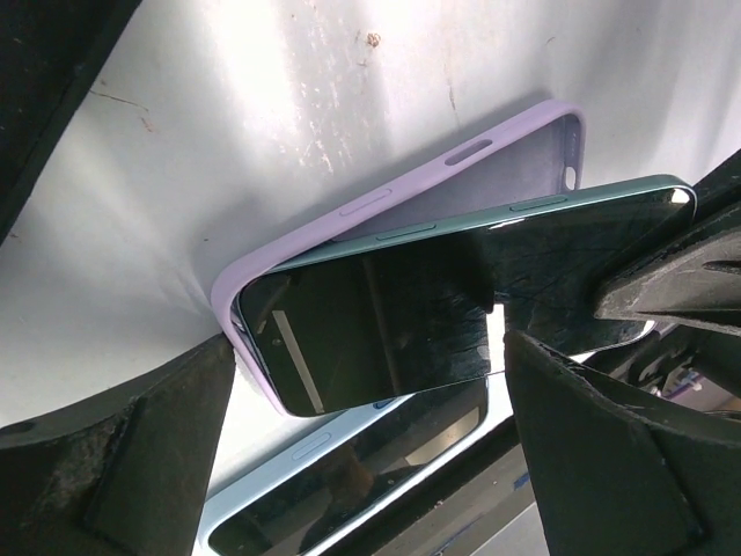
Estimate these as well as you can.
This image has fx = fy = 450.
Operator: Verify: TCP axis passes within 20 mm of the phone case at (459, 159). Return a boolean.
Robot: False
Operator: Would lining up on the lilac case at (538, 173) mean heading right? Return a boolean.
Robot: True
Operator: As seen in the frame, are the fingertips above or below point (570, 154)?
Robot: In the frame, the fingertips are below point (570, 154).
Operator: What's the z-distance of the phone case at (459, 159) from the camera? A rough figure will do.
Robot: Estimated at 159 mm.
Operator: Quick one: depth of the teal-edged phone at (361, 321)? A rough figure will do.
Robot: Maybe 145 mm.
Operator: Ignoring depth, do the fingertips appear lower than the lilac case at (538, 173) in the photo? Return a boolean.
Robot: True.
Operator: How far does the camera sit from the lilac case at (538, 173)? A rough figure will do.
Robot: Estimated at 193 mm.
